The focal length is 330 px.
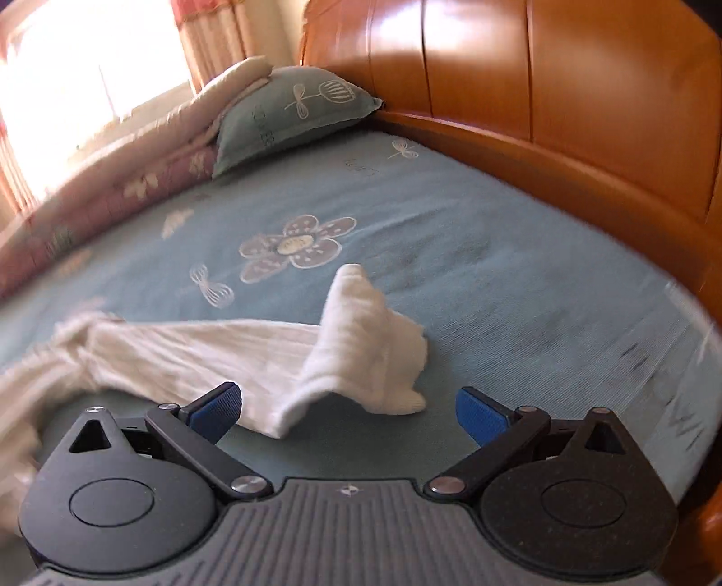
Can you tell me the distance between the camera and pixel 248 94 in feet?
2.42

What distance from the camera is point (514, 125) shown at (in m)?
0.37

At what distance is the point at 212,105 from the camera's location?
2.459 ft

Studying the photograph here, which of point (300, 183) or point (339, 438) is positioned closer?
point (339, 438)

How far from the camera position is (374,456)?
0.18 meters

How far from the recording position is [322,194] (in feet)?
1.64

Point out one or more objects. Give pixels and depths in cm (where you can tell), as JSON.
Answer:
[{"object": "polished orange-brown wooden headboard", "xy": [563, 90], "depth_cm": 26.4}, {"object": "curtained window", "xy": [90, 67]}]

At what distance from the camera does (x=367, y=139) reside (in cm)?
67.5

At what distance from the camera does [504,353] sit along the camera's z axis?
20.6 centimetres

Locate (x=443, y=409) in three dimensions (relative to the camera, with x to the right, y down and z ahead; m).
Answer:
(0.057, 0.060, 0.192)

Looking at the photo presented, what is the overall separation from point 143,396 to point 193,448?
0.824ft

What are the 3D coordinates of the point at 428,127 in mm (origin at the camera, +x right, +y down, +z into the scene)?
(151, -349, 565)

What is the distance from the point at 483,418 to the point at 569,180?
1.163ft

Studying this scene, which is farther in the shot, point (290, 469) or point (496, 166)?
point (496, 166)

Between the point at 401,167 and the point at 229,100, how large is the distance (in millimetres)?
601

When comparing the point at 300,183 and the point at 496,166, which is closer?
the point at 496,166

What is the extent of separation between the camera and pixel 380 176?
49.6 cm

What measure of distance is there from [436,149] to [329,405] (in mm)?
547
